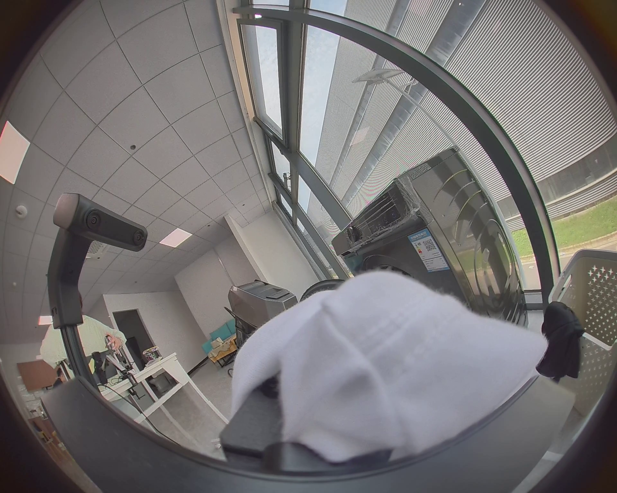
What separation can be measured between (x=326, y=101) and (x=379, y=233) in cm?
117.0

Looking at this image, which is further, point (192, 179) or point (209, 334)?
point (209, 334)

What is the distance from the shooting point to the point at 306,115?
1309 mm

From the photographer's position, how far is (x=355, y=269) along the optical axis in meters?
0.79

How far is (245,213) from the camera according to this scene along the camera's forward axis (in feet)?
14.00

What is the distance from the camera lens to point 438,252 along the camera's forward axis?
32.1 centimetres

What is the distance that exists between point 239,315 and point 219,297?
486.0 cm

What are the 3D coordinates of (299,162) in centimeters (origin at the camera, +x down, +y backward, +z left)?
(-101.1, -186.7, 10.7)

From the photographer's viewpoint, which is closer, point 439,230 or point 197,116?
point 439,230

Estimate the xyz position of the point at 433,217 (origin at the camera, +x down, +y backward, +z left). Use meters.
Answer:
(-0.068, -0.326, -0.287)

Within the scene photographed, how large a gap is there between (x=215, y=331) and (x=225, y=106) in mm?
4999

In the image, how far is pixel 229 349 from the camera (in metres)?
3.01

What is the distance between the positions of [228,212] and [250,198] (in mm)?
627

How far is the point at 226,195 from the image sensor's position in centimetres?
316.2

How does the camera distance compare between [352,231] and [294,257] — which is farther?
[294,257]

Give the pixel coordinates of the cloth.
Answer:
(386, 359)

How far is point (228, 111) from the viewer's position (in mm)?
1653

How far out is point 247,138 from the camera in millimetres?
2267
